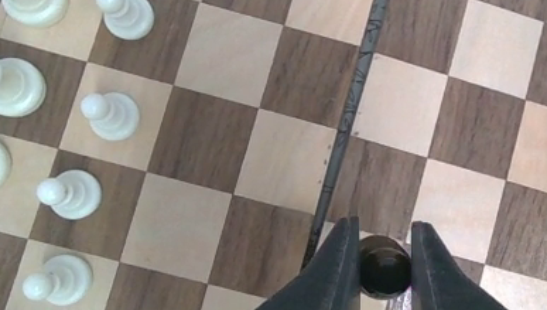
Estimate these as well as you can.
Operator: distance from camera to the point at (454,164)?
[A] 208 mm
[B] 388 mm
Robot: A
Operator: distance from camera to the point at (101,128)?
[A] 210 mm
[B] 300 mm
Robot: A
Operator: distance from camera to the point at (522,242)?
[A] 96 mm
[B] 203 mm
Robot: B
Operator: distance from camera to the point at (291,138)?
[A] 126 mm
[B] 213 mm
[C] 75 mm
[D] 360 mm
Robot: B
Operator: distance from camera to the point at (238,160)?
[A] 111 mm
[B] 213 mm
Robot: B
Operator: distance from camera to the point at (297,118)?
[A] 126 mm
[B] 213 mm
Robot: B
